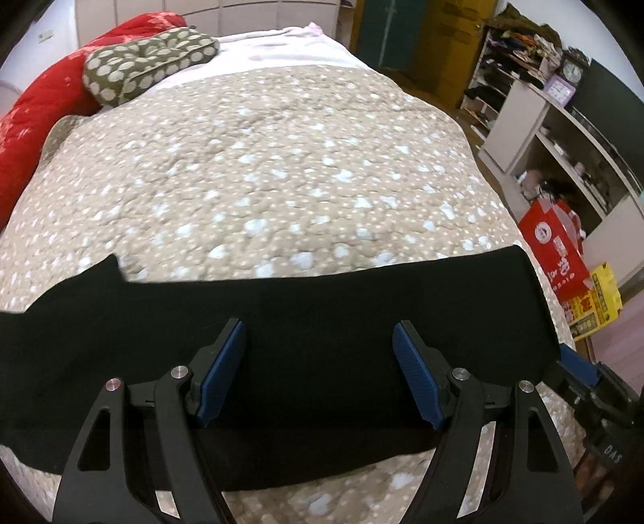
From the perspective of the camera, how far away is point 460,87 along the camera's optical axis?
164.9 cm

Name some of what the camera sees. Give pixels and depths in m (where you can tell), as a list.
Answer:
- dotted olive pillow [150,65]
- red blanket [35,120]
- pants [322,321]: 0.129 m
- spotted beige quilt [281,161]: 0.227 m

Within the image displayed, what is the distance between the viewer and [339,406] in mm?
109

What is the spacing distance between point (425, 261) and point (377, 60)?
3.343 metres

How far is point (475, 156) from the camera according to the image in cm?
134.6

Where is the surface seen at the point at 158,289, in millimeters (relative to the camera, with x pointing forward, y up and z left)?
(125, -15, 95)

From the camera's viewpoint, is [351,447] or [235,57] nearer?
[351,447]

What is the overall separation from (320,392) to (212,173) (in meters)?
0.211

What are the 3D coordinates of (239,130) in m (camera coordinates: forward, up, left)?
(0.253, 0.157, 0.094)

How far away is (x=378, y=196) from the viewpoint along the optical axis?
0.679 feet

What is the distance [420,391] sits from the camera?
0.075 metres

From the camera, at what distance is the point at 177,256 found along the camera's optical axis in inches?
6.37

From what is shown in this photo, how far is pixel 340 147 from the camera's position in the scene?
0.805 ft

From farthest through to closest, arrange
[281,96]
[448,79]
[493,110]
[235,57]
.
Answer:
1. [448,79]
2. [493,110]
3. [235,57]
4. [281,96]

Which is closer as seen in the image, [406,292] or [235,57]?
[406,292]

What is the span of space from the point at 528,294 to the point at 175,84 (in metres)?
0.690

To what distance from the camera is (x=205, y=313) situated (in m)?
0.124

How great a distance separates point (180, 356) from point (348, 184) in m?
0.187
